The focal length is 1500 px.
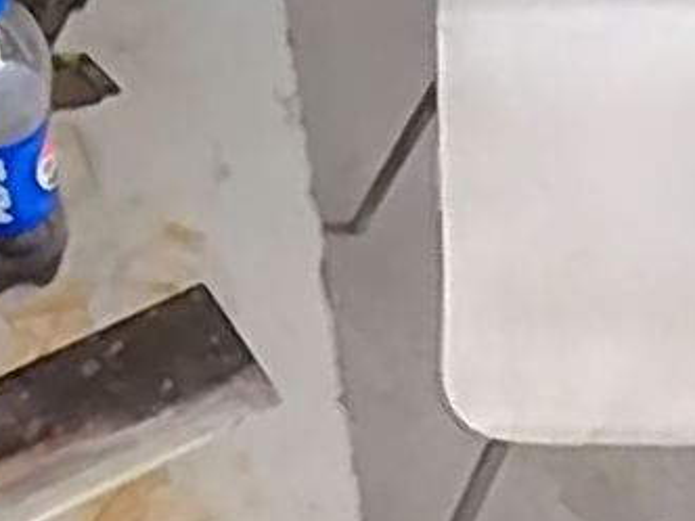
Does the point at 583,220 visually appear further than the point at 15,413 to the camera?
Yes

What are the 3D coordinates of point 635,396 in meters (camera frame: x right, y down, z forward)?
(0.215, 0.101, 1.188)

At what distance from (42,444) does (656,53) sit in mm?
677

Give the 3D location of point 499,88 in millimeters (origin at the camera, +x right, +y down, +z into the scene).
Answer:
(126, -144, 1279)

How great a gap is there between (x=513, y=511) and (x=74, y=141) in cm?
79.4

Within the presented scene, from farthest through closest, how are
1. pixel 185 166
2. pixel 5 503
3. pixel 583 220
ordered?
1. pixel 583 220
2. pixel 185 166
3. pixel 5 503

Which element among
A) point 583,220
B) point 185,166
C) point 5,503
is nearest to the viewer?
point 5,503

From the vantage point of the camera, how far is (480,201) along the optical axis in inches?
49.13

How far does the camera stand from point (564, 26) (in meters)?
1.29

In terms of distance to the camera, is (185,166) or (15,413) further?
(185,166)

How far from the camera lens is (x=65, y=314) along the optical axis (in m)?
0.83

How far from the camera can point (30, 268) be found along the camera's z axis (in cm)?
82.7

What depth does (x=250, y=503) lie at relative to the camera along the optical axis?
780mm

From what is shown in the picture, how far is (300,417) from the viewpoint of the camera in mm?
808

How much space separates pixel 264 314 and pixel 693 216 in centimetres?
45.9

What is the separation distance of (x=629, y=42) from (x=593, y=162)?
123 millimetres

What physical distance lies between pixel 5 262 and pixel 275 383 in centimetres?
16.0

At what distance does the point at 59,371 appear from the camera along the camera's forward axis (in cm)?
81.4

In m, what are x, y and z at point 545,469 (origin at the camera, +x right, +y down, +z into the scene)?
(0.195, 0.208, 1.569)

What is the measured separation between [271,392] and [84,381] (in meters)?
0.10

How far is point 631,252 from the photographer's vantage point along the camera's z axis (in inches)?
46.59

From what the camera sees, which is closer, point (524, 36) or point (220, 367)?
point (220, 367)

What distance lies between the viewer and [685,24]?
1.29 m
